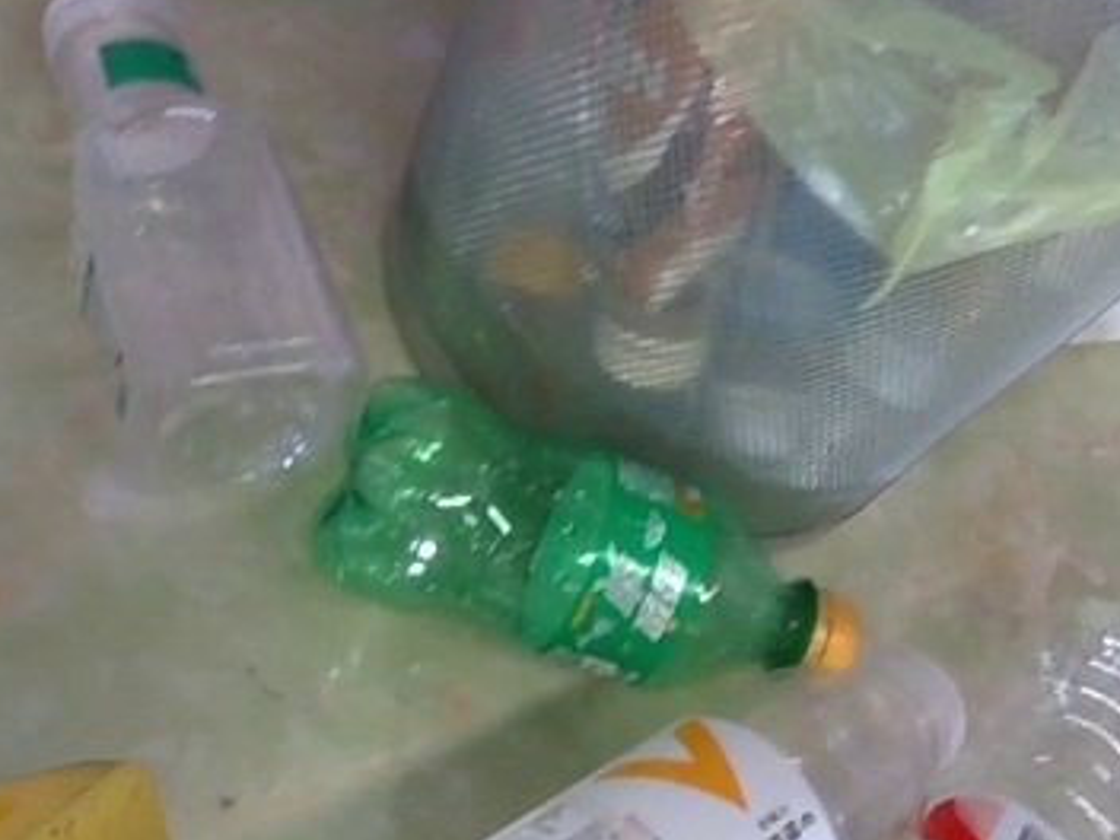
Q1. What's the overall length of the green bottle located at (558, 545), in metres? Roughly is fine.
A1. around 0.15 metres

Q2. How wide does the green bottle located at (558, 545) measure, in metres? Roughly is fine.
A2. around 0.06 metres

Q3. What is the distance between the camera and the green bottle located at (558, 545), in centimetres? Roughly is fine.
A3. around 33 centimetres

